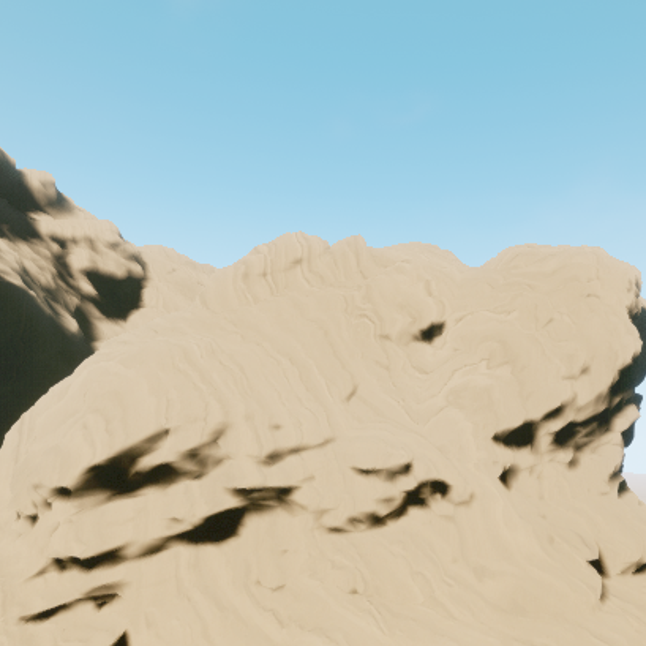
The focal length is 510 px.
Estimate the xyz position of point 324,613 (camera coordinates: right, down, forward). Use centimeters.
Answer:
(13, 1463, 2487)

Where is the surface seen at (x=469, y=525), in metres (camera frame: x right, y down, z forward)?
(8.22, 11.29, 27.33)

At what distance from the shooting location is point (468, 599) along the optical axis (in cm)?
2490

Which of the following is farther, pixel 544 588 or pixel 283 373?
pixel 283 373

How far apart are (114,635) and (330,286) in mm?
27067

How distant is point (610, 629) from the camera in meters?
22.6

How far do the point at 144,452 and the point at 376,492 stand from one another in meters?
13.2

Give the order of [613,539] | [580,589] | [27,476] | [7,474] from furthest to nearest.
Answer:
[7,474]
[27,476]
[613,539]
[580,589]

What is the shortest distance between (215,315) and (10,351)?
132ft

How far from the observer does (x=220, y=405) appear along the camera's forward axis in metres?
28.9

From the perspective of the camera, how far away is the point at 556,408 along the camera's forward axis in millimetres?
29302

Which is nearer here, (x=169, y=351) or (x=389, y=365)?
(x=169, y=351)

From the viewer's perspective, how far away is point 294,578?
27042mm

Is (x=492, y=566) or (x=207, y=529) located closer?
(x=492, y=566)

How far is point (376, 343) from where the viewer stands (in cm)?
3597

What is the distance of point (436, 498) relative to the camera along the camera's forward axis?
27919 mm

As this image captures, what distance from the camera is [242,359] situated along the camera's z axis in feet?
106

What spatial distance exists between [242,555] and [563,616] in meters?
16.7

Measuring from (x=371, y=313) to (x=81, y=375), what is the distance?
65.5 feet

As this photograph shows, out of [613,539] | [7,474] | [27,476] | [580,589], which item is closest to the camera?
[580,589]

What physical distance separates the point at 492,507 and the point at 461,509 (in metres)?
1.64

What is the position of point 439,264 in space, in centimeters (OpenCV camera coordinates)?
(976, -473, 4153)

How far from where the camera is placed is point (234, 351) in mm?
33474
